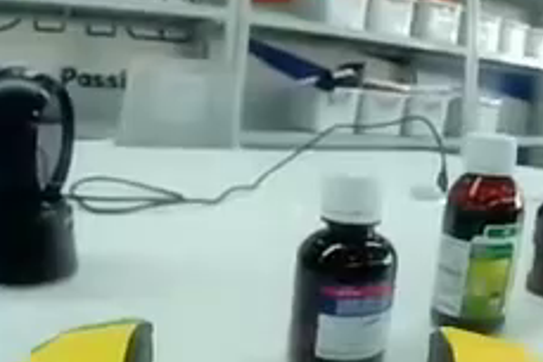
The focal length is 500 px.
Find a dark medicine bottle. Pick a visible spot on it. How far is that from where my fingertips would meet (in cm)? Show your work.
Where the fingertips would meet: pixel (260, 315), depth ~ 12.4 cm
Dark medicine bottle: pixel (345, 263), depth ~ 20.6 cm
Ahead = object depth - fingertip depth = 20.6 - 12.4 = 8.2 cm
Right of the fingertips ~ 3.4 cm
Down from the fingertips ~ 1.0 cm
Total distance = sqrt(ahead**2 + right**2 + down**2) = sqrt(8.2**2 + 3.4**2 + 1.0**2) = 8.9 cm
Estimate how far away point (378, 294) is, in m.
0.205
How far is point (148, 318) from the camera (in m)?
0.257
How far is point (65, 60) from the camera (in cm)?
248.3
